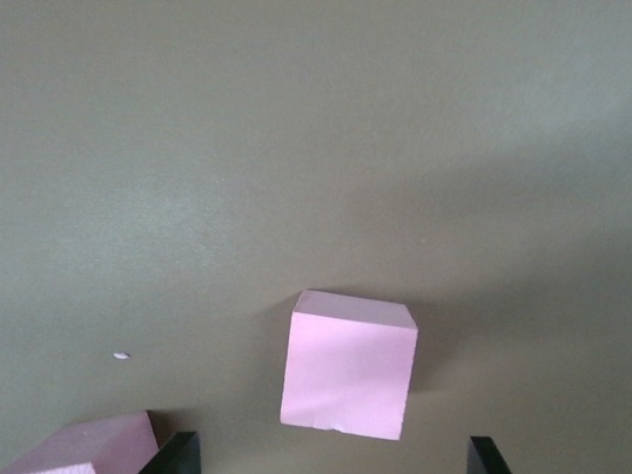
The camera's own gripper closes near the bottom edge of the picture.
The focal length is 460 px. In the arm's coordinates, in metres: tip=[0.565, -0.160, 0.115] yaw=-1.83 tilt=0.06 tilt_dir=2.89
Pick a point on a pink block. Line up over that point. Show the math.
Pink block: at (350, 357)
Spot straight below the gripper: (342, 392)
Offset right in the image ≈ 0.006 m
Offset up in the image ≈ 0.018 m
Image right, in the arm's axes = (cos(yaw), sin(yaw)) = (cos(-1.83), sin(-1.83)) = (-0.256, -0.967)
Image up, in the arm's axes = (-sin(yaw), cos(yaw)) = (0.967, -0.256)
Move = offset right * image right + offset up * image up = 0.006 * (-0.256, -0.967) + 0.018 * (0.967, -0.256) = (0.016, -0.010) m
New position = tip + move = (0.565, -0.160) + (0.016, -0.010) = (0.581, -0.170) m
Length of the move = sqrt(0.016^2 + (-0.010)^2) = 0.019 m
Lined up already (within 0.02 m)? 0.019 < 0.02, so yes
